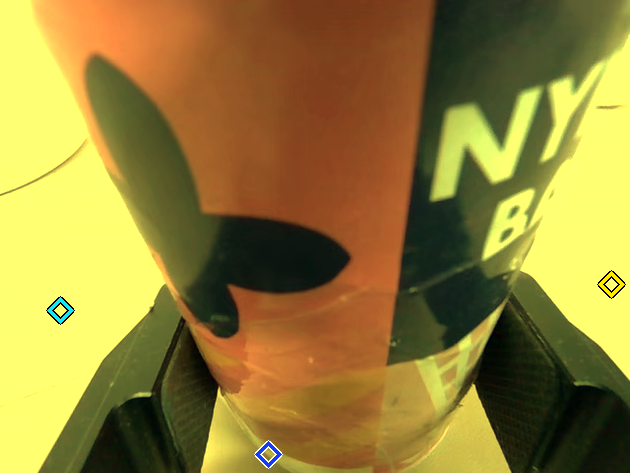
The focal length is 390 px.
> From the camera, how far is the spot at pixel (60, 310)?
0.115 metres.
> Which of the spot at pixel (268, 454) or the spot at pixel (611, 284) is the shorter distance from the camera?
The spot at pixel (268, 454).
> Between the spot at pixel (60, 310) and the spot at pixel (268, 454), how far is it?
0.079 metres.
